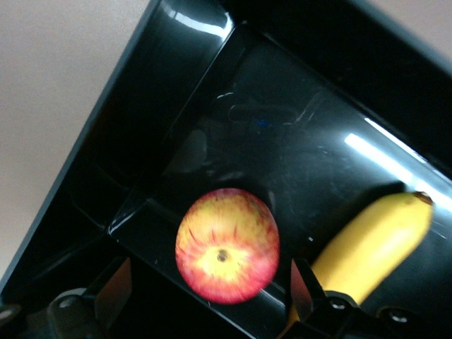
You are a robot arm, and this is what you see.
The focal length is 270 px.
Is the right half of the image free of the banana? -> no
Measuring x from the photo's centre, increasing to the right, is the banana's horizontal error negative or positive? -> positive
